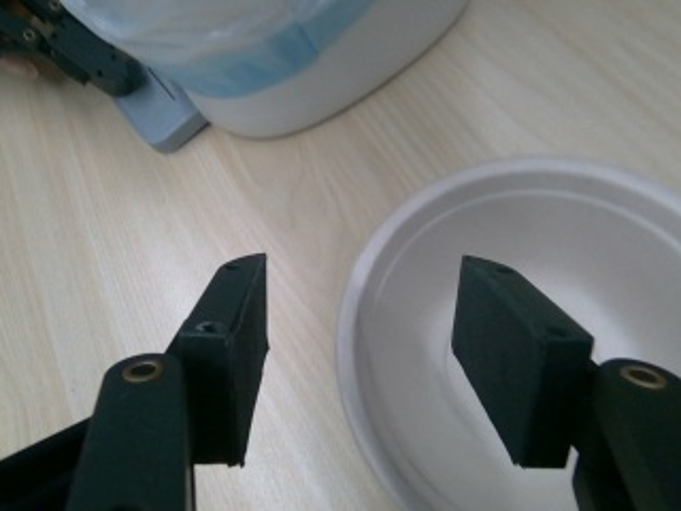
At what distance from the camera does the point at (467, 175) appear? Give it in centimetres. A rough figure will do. 17 cm
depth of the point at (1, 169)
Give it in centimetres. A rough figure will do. 26 cm
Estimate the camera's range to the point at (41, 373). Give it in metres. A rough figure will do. 0.21 m
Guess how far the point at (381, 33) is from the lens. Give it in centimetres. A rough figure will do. 21 cm
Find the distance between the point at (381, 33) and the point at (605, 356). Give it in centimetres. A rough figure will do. 16 cm
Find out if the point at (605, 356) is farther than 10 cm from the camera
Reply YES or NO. YES
